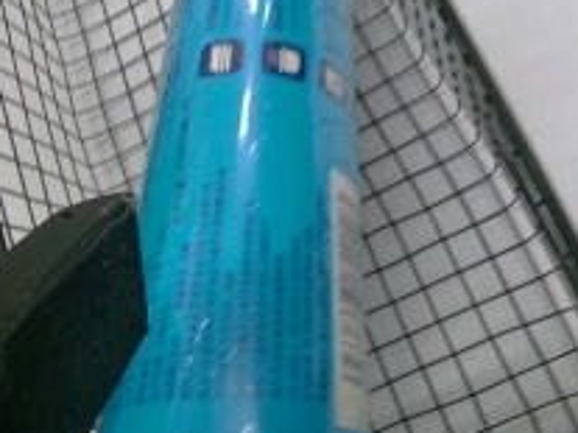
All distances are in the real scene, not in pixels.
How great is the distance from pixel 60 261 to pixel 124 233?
14 mm

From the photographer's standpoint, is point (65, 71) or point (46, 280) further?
point (65, 71)

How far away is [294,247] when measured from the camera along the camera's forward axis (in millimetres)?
136

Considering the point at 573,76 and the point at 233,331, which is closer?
the point at 233,331

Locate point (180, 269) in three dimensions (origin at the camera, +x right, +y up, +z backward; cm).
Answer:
(-2.3, -1.1, -13.4)

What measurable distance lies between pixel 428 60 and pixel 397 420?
132 mm

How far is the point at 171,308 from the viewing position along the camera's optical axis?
0.430 feet

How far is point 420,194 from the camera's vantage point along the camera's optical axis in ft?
0.72

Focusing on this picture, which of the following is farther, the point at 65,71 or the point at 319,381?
the point at 65,71

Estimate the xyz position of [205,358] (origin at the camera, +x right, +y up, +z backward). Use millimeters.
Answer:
(-17, -28, -125)

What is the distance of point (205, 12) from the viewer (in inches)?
6.54

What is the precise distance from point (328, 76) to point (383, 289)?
8.8 centimetres

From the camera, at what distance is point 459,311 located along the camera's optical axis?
207mm

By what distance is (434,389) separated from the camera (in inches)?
8.14

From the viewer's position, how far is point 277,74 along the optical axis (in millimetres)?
155

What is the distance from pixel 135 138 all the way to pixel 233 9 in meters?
0.12

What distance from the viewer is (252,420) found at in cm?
11.9

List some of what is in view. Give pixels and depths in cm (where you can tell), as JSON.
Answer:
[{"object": "blue tube", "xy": [258, 213], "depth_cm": 13.8}, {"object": "basket mesh", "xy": [445, 269]}]
